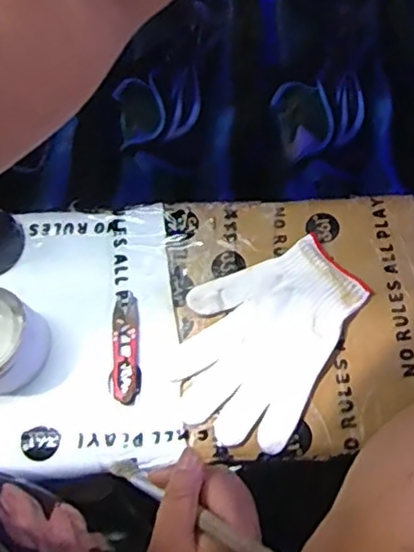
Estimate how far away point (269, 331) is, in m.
0.556
